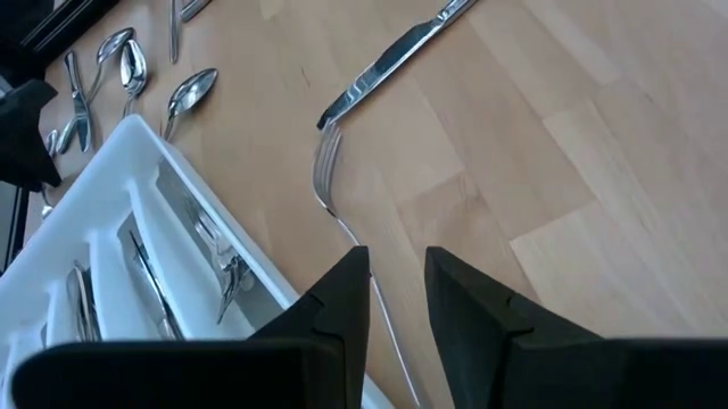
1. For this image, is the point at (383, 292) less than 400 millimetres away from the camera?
Yes.
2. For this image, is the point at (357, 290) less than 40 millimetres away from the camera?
No.
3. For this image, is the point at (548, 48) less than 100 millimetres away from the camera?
No.
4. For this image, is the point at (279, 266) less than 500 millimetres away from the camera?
Yes.
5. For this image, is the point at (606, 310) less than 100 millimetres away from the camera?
No.
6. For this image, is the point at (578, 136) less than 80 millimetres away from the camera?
No.
